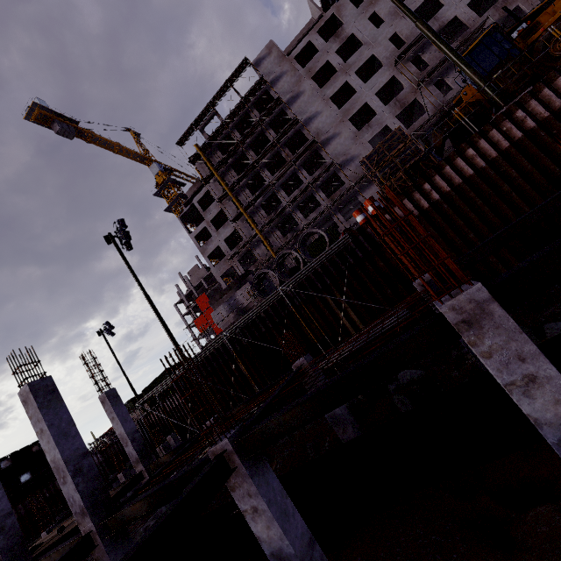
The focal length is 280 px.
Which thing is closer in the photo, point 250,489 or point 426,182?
point 250,489

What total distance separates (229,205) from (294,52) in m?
22.4

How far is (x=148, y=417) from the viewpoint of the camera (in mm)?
30016

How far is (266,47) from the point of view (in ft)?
129

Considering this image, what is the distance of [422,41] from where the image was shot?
32.3 metres

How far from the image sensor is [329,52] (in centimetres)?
3641

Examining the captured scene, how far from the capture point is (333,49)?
36188mm

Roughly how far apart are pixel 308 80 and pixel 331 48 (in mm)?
4483

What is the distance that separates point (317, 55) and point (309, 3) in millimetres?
12695

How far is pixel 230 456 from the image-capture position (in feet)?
17.5

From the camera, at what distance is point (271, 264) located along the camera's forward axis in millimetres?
41000

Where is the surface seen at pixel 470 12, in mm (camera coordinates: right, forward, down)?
(20762, 30688, -29297)

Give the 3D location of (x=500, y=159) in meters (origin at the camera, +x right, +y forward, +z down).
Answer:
(8.78, 11.17, -4.80)

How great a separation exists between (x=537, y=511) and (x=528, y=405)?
4459 mm

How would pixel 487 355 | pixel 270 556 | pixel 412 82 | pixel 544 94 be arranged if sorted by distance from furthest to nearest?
pixel 412 82 > pixel 544 94 > pixel 270 556 > pixel 487 355

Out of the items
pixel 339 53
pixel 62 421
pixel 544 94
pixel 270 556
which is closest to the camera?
pixel 270 556

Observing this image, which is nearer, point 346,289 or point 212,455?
point 212,455

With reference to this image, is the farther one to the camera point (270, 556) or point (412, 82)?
point (412, 82)

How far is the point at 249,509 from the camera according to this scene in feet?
17.2

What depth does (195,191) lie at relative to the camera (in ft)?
165

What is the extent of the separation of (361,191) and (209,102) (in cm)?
2637

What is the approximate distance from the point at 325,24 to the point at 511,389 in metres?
49.0

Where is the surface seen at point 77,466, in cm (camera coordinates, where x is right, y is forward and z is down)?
(-537, 742, 493)
